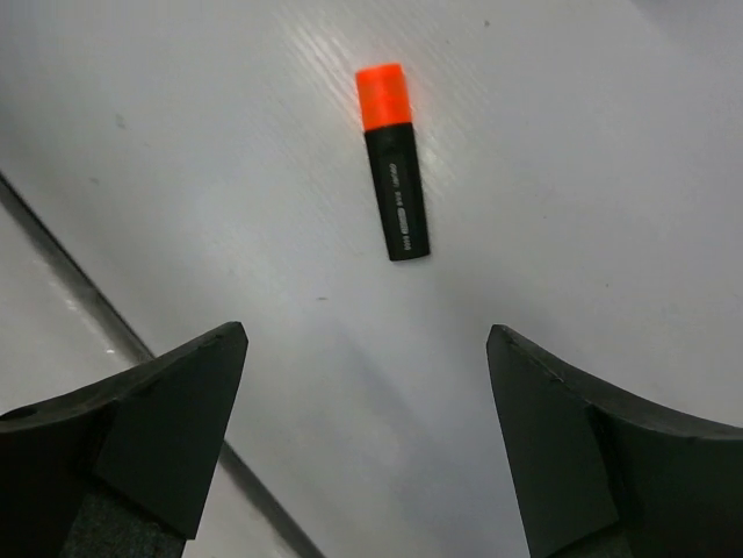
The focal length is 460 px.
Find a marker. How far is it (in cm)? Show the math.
Position in the image: (383, 92)
Edges: (378, 66), (409, 258)
Apparent size = √((409 − 378)² + (258 − 66)²) = 194 px
True size ≈ 10.4 cm
Distance = focal length × true size / apparent size = 460 × 10.4 / 194 = 24.7 cm
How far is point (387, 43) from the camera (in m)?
0.255
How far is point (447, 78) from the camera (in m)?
0.253
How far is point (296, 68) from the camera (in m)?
0.262
